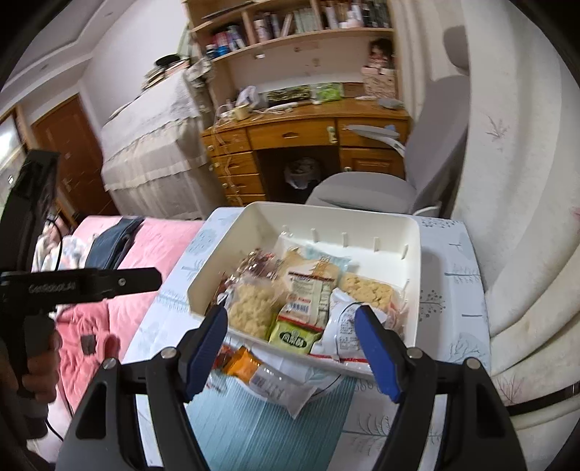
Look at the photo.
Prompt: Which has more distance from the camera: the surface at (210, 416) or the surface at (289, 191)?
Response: The surface at (289, 191).

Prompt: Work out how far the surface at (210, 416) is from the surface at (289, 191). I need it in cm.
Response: Approximately 156.7 cm.

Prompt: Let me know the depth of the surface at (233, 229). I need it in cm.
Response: Approximately 38.7 cm.

